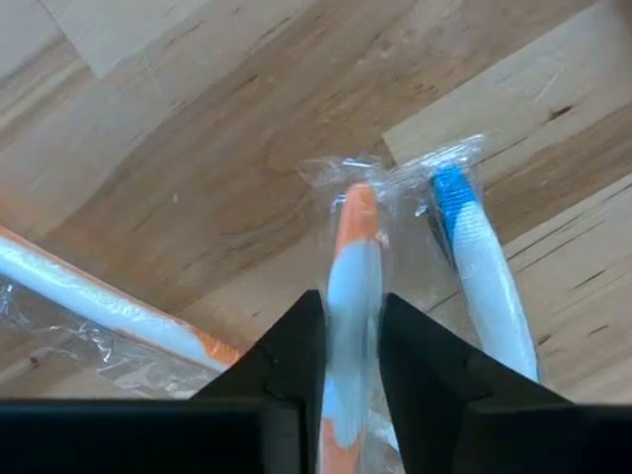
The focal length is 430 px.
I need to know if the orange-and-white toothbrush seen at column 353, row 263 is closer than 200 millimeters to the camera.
Yes.
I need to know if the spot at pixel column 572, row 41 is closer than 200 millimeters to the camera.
Yes.
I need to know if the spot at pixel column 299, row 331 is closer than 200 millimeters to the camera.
Yes.
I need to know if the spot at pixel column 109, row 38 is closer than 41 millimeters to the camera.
No.
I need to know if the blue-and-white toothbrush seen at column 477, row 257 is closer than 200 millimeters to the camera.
Yes.
